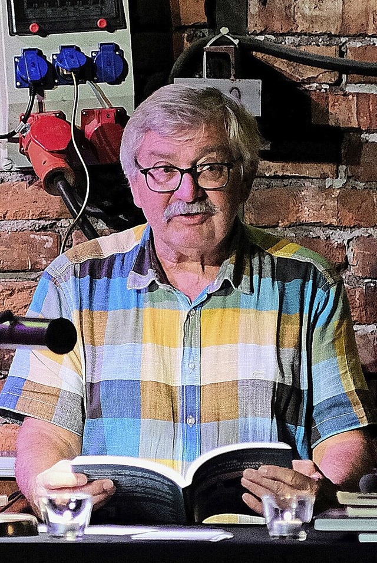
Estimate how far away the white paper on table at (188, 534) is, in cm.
249.2
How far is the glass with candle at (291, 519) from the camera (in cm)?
259.1
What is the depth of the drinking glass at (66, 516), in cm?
256.6
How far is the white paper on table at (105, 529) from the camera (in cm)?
252.6
